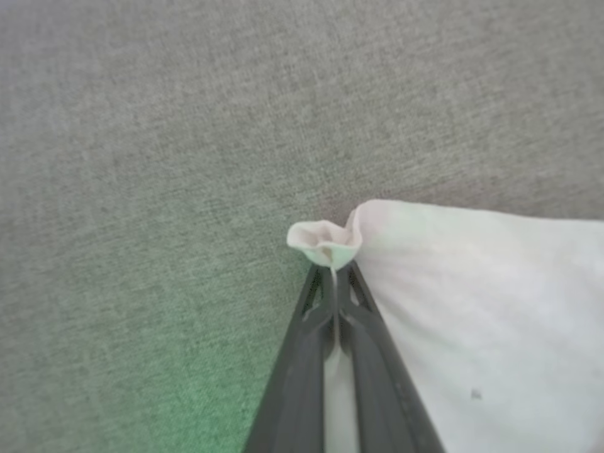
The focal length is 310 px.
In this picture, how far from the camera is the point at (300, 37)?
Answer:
11.0 cm.
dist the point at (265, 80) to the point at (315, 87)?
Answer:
1.8 cm.
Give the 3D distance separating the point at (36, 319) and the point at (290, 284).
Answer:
9.8 cm.
